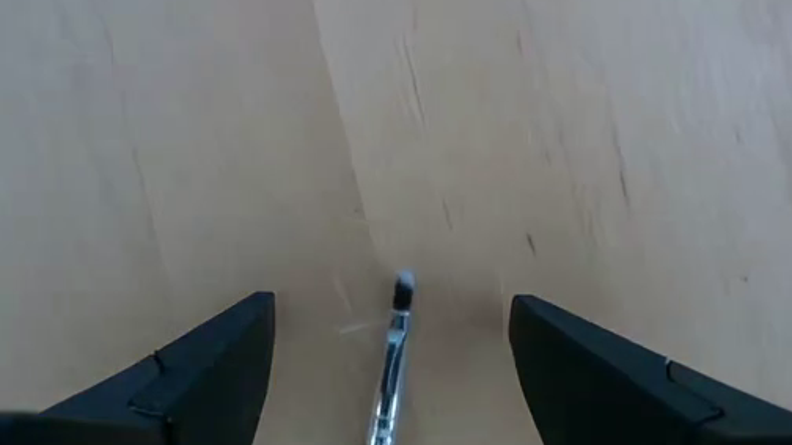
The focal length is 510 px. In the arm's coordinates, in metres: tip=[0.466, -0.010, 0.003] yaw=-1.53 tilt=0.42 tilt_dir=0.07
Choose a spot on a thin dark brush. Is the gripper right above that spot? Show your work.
Thin dark brush: at (384, 401)
Spot straight below the gripper: (390, 313)
Gap right in the picture ≈ -0.002 m
Gap up in the picture ≈ -0.020 m
Picture right, in the arm's axes = (cos(yaw), sin(yaw)) = (cos(-1.53), sin(-1.53)) = (0.041, -0.999)
Picture up, in the arm's axes = (-sin(yaw), cos(yaw)) = (0.999, 0.041)
Move = gap right × picture right + gap up × picture up = -0.002 × (0.041, -0.999) + (-0.020) × (0.999, 0.041) = (-0.020, 0.001) m
Goal = tip + move = (0.466, -0.010) + (-0.020, 0.001) = (0.446, -0.009) m
Distance to move = √((-0.020)² + 0.001²) = 0.02002 m
Lined up (within 0.02 m)? 0.02002 ≥ 0.02, so no
